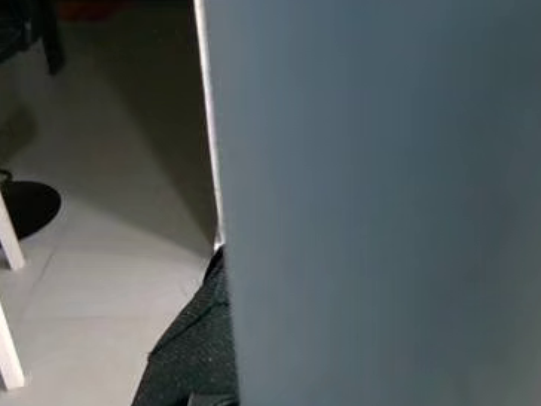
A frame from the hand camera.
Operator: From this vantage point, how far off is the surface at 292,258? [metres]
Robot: 0.076 m
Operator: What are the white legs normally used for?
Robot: They hold a piece of furniture up off the floor.
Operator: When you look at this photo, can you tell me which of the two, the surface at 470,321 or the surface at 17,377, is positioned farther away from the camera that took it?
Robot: the surface at 17,377
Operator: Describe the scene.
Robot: A plain blue-grey surface fills the right side of the view. To the left is a pale tiled floor with white furniture legs, a round black base and some dark shadows. A piece of dark fabric sticks out at the bottom, beside the grey surface.
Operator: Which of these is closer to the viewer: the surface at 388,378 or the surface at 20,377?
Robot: the surface at 388,378
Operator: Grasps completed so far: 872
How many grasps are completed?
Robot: 872 grasps have been completed so far.
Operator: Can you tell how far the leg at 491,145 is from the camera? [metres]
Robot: 0.054 m
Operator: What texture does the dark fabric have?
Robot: Woven, with tiny light flecks
